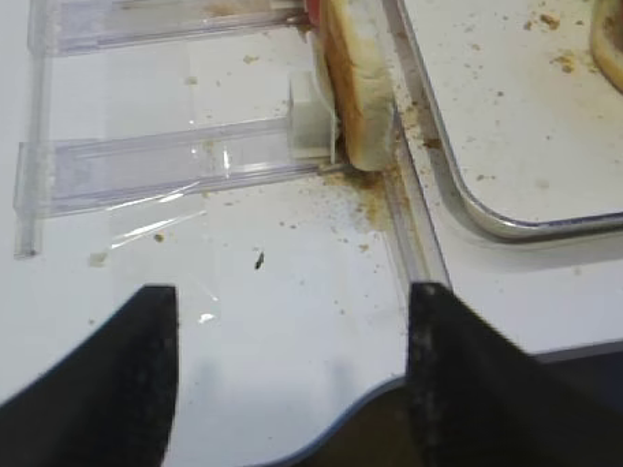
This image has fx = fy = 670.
Input: Work out which of the surface at (x=120, y=156) and the surface at (x=440, y=357) is closer to the camera.
Output: The surface at (x=440, y=357).
Input: Would the surface at (x=385, y=381) be farther from the viewpoint than the surface at (x=305, y=38)?
Output: No.
Input: How far away from the viewer does the surface at (x=437, y=40) sit?
Output: Approximately 36.0 cm.
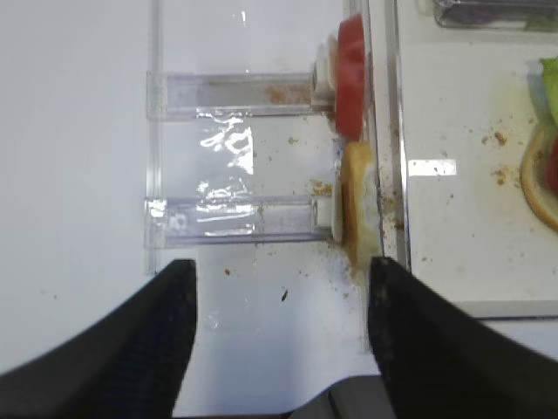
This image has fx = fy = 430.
Input: How far away from the viewer does the surface at (x=75, y=317) sit?
Output: Approximately 32.9 cm.
